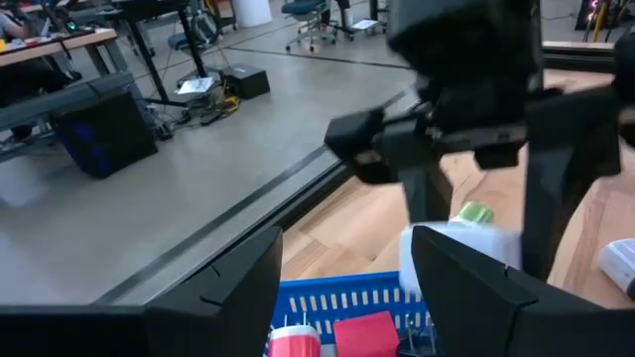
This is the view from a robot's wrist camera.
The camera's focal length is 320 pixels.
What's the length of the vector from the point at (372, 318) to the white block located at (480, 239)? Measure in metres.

0.1 m

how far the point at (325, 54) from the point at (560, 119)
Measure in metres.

3.9 m

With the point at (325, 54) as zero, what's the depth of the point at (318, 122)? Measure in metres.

-1.3 m

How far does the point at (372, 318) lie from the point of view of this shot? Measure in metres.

0.2 m

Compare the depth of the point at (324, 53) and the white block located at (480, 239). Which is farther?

the point at (324, 53)

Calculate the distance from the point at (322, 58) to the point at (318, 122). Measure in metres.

1.6 m

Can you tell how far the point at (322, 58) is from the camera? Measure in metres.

3.7 m

